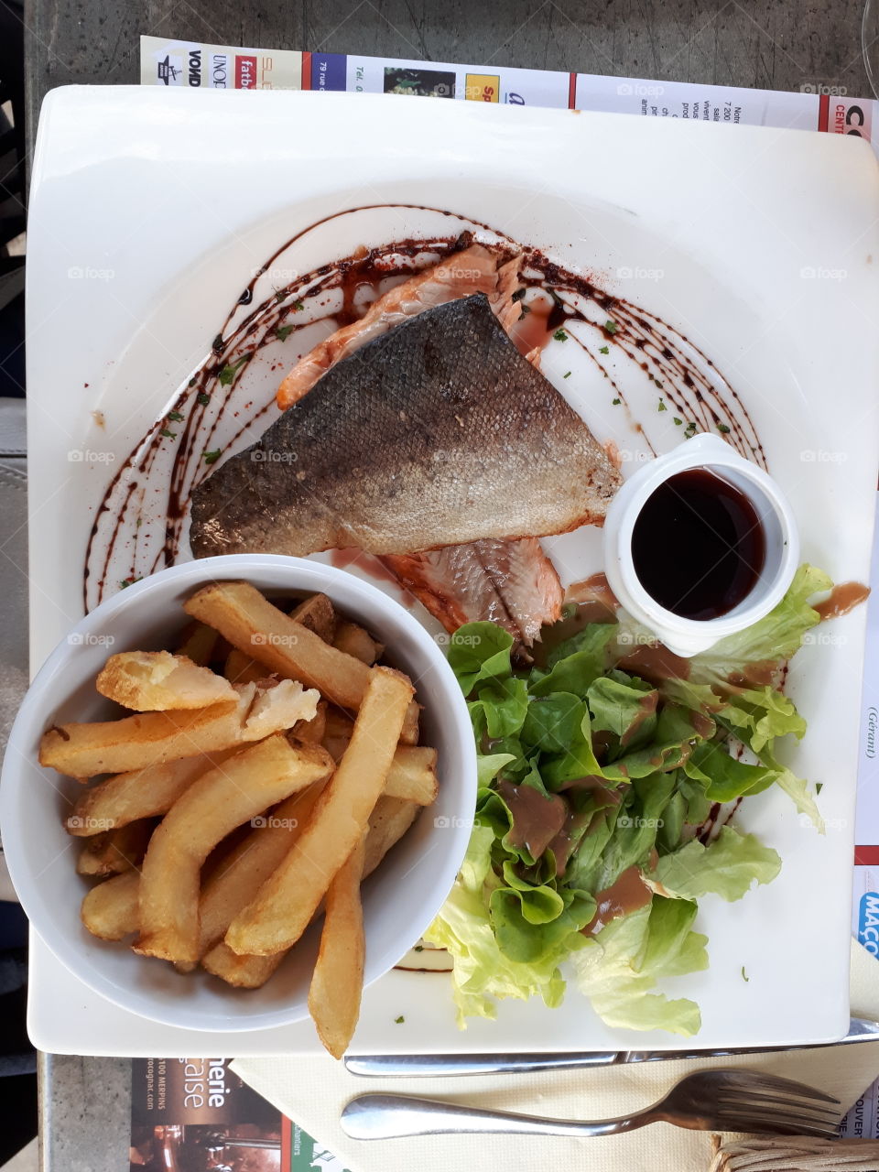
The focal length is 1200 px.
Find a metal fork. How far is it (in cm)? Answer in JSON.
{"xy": [675, 1109], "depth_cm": 50.8}
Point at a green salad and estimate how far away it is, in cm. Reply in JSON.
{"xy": [613, 808], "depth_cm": 44.6}
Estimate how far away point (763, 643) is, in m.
0.46
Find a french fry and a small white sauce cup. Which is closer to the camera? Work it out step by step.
French fry: at (329, 824), depth ~ 33.4 cm
Small white sauce cup: at (768, 517), depth ~ 43.2 cm
Comparison: 33.4 < 43.2
Closer: french fry
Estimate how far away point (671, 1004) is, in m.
0.45
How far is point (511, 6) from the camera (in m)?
0.51
